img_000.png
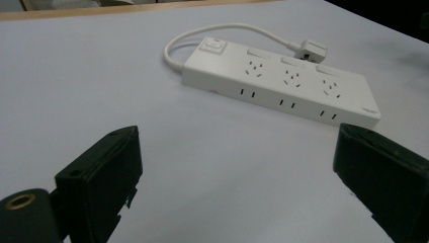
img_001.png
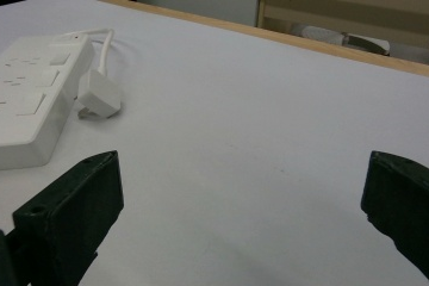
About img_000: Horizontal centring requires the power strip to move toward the left.
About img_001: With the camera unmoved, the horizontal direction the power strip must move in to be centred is right.
